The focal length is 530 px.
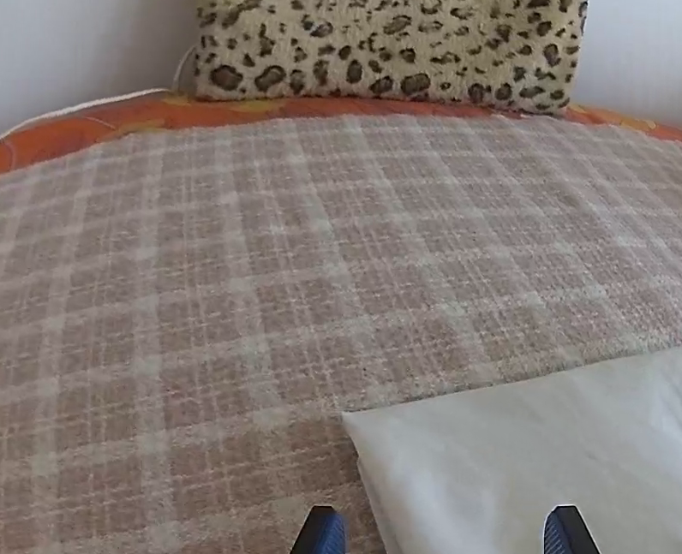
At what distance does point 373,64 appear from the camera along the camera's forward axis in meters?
0.435

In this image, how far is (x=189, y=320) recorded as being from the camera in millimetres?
236

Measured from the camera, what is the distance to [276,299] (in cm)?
24.9

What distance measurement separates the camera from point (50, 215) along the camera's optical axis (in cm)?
29.8

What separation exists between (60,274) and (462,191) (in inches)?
9.88

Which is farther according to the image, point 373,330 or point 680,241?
point 680,241

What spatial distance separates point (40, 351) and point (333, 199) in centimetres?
18.5

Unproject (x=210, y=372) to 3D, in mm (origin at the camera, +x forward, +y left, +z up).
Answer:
(215, 56, -38)

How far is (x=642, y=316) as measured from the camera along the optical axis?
0.268 m

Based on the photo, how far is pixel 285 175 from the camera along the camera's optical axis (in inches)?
13.15

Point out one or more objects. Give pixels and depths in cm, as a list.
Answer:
- checked blanket (111, 362): 21.6 cm

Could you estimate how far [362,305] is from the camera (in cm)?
25.1

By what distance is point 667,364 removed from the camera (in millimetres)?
218

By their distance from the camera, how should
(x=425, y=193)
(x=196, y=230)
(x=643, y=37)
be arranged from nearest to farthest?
(x=196, y=230) < (x=425, y=193) < (x=643, y=37)

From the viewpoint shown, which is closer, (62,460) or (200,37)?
(62,460)

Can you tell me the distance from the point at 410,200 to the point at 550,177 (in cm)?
12.6

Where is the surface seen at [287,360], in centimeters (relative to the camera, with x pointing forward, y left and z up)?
(22.3, 2.3, -3.5)

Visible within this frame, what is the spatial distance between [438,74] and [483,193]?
0.164m
